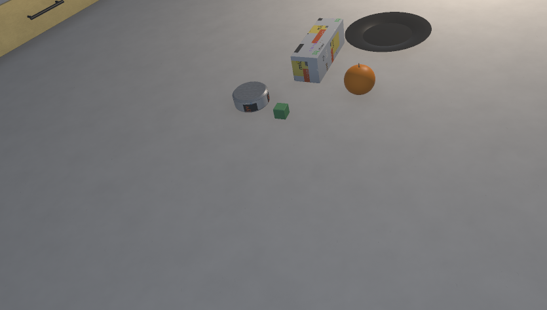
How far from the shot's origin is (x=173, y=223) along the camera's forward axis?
2.569 feet

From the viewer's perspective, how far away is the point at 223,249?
28.40 inches

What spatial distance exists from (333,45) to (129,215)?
64.1 cm

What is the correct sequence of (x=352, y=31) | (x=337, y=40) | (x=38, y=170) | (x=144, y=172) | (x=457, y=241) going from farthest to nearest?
(x=352, y=31) → (x=337, y=40) → (x=38, y=170) → (x=144, y=172) → (x=457, y=241)

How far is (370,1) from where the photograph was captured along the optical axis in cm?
132.9

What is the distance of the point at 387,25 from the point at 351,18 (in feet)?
0.400

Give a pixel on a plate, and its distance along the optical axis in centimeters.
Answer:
(388, 31), 116.3 centimeters

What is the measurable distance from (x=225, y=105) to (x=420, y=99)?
449mm

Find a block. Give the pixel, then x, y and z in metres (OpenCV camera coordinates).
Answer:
(281, 111), at (0.017, -0.096, 0.943)

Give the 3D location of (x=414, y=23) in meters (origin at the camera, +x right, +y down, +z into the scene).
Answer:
(0.380, -0.353, 1.158)

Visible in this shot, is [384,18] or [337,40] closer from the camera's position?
[337,40]

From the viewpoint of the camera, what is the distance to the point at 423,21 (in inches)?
45.39

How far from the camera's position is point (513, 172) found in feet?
2.418

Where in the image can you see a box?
(318,50)

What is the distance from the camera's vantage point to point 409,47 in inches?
41.96

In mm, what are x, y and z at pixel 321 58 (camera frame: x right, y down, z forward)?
(114, -229, 1022)

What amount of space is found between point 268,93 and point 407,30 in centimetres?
44.1

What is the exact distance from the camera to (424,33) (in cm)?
110.5

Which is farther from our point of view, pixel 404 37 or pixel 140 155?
pixel 404 37

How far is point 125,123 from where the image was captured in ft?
3.467

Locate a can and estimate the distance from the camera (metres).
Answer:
(251, 96), 0.986 metres
